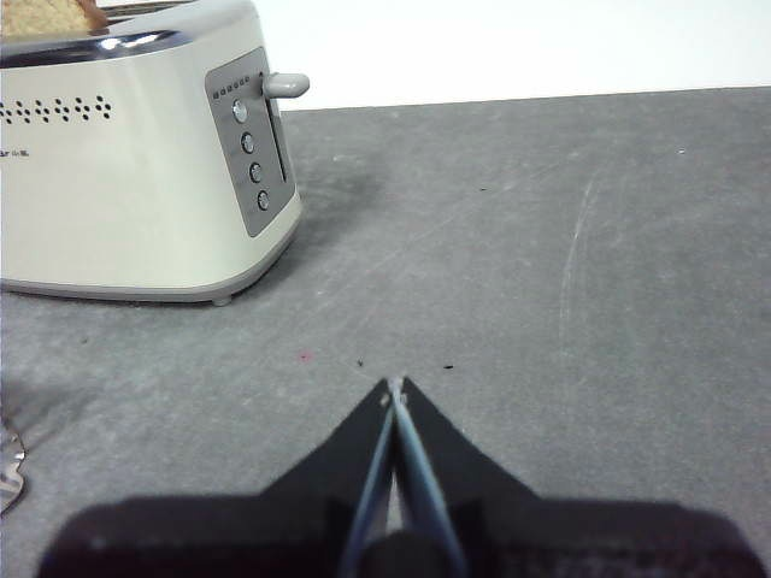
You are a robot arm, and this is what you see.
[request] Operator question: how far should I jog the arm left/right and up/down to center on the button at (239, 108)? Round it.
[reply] Left 0.10 m / up 0.05 m.
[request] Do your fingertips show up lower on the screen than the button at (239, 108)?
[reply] Yes.
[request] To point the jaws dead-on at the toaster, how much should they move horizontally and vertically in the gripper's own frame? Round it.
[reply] Left 0.15 m / up 0.01 m.
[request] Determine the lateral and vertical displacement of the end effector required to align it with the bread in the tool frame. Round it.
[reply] Left 0.21 m / up 0.11 m.
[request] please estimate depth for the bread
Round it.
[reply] 0.33 m.
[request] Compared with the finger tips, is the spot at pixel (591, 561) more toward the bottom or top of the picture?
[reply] Bottom.
